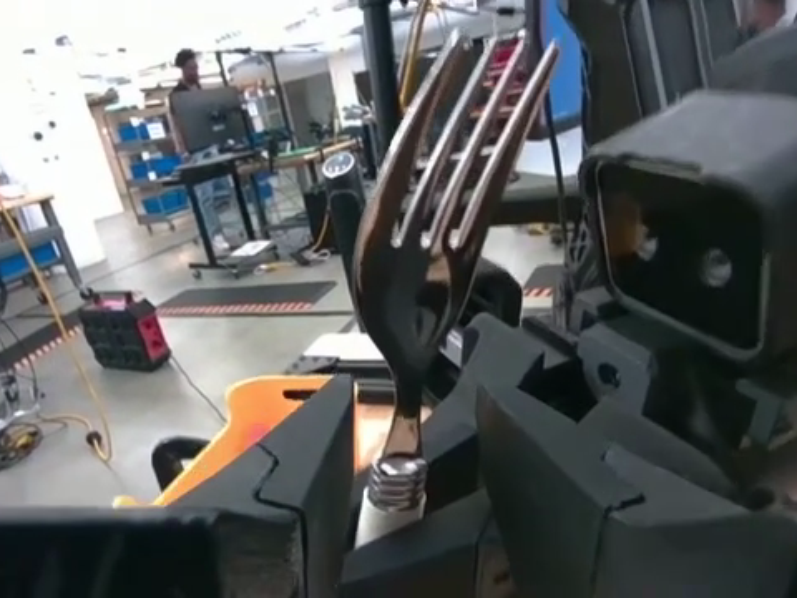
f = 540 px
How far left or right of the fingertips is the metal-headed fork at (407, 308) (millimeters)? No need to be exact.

3 mm to the left.

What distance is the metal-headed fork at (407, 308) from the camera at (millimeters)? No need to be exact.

102 mm.

